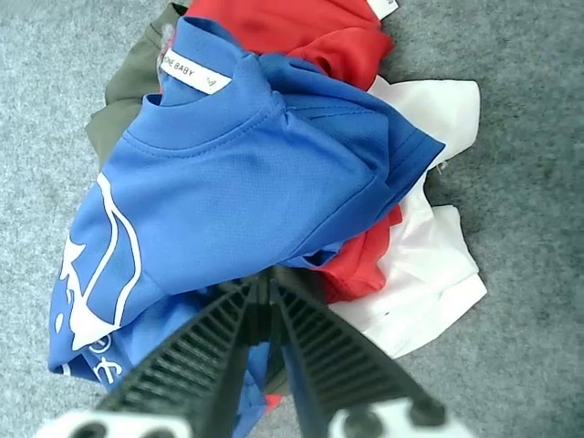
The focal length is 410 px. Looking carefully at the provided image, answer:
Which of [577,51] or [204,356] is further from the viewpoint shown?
[577,51]

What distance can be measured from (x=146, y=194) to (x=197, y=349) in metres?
0.12

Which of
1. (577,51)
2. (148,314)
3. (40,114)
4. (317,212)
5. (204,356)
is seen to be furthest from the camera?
(40,114)

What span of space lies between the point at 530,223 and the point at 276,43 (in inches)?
7.29

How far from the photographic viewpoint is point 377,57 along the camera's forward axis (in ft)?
0.75

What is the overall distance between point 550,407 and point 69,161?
378 millimetres

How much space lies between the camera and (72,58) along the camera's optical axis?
32.6cm

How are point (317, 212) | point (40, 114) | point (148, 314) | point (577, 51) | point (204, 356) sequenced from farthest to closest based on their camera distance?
point (40, 114) > point (577, 51) > point (148, 314) > point (317, 212) > point (204, 356)

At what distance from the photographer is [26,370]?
34.2 centimetres

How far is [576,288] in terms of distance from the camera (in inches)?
9.67

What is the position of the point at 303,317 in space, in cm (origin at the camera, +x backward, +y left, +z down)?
(-11.3, -0.3, 2.7)

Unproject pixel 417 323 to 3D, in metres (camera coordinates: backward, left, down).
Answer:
(-0.252, -0.077, 0.063)

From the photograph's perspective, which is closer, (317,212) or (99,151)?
(317,212)

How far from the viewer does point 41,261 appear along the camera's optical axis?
13.25 inches

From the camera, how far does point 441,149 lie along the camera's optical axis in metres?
0.20

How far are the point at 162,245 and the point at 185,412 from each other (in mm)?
132

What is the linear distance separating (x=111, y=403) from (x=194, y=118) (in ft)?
0.46

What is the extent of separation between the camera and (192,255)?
194mm

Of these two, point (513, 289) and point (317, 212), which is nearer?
point (317, 212)

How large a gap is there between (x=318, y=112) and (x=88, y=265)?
14.1cm

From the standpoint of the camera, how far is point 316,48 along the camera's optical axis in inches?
8.67

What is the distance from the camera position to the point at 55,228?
333mm

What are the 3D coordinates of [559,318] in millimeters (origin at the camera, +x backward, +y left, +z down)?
(-248, -162, 59)
